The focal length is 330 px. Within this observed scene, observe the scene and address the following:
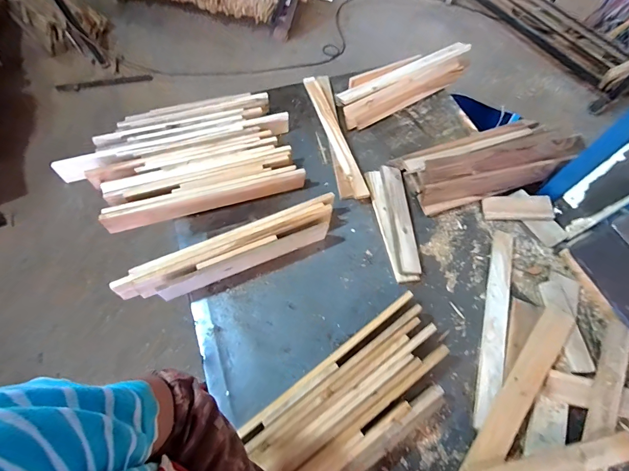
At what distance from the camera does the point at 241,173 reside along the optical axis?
2.890ft

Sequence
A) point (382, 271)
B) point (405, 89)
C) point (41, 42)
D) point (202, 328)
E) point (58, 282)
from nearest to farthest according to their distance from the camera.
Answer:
1. point (202, 328)
2. point (382, 271)
3. point (405, 89)
4. point (58, 282)
5. point (41, 42)

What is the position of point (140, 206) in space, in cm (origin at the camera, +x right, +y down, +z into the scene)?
(-43.4, -7.3, 82.2)

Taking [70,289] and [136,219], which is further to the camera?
[70,289]

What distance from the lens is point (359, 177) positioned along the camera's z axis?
91.5 centimetres

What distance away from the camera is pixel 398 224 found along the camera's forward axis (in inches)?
34.76

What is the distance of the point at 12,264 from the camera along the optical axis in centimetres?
149.5

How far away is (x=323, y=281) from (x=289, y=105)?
629mm

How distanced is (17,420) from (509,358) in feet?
2.738

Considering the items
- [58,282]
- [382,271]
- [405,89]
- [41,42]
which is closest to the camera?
[382,271]

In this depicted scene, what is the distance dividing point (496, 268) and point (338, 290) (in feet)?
1.352

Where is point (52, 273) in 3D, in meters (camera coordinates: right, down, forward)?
(-1.109, 0.163, 1.396)

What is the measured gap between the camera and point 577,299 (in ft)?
2.693

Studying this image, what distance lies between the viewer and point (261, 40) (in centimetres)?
219.7

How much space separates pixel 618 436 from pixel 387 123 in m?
0.957

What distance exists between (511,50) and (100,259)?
286.7 cm

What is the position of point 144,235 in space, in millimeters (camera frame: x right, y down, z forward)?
(-815, 1, 1580)

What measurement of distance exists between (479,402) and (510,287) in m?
0.298

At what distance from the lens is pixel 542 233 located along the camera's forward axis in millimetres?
907

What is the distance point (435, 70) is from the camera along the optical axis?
1123 millimetres

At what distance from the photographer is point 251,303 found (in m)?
0.794

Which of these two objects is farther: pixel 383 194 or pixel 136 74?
pixel 136 74

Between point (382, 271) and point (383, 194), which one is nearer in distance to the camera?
point (382, 271)
